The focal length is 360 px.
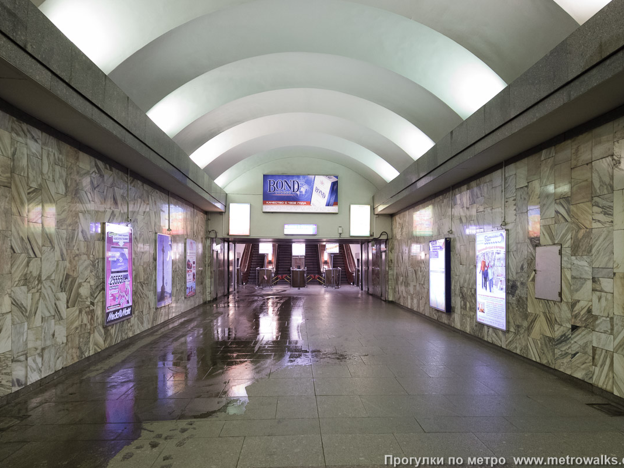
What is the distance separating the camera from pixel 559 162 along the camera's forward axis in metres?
5.13

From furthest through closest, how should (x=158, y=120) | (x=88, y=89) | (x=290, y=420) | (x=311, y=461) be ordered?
1. (x=158, y=120)
2. (x=88, y=89)
3. (x=290, y=420)
4. (x=311, y=461)

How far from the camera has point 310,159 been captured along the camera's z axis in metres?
14.8

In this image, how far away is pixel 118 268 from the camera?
640cm

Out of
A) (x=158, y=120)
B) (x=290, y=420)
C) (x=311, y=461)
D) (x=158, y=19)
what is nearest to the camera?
(x=311, y=461)

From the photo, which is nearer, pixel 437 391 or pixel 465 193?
pixel 437 391

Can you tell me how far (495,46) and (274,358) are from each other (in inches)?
231

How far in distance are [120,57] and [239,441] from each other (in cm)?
558

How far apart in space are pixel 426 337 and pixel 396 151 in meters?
5.70

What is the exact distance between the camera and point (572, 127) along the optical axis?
16.0ft

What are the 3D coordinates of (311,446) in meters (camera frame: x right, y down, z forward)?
(-0.01, 1.79, 3.06)

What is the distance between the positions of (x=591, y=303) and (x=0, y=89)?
23.0 feet

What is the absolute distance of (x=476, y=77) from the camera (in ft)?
21.0

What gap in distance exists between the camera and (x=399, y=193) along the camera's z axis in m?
10.8

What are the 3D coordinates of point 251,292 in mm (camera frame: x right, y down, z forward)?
(-2860, 2751, 16948)

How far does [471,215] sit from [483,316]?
2068 millimetres

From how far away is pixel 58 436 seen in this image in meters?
3.19

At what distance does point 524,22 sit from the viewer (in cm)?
500

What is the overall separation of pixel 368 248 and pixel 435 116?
9.12 meters

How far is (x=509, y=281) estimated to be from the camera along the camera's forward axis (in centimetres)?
624

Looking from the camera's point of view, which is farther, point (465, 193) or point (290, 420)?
point (465, 193)

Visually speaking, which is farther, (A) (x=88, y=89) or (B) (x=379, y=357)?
(B) (x=379, y=357)

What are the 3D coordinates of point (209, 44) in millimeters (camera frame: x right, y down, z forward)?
(-1877, -3463, 6602)
